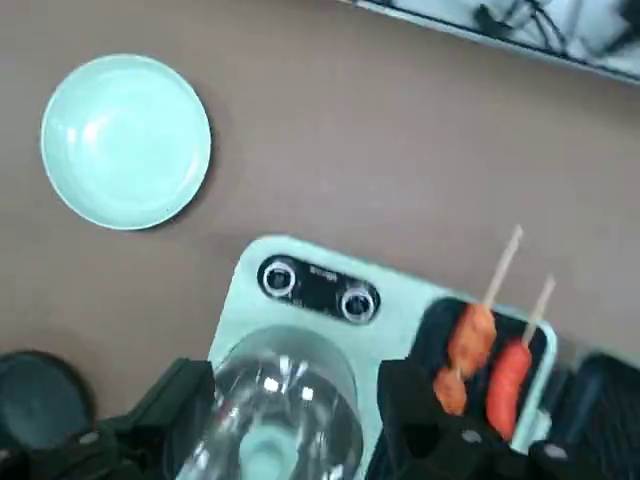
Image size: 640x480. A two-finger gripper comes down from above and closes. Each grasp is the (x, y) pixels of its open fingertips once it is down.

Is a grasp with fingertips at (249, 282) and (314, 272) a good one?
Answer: Yes

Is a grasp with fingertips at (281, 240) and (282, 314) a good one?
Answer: No

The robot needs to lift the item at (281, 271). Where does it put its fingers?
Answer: [[257, 277], [306, 278]]

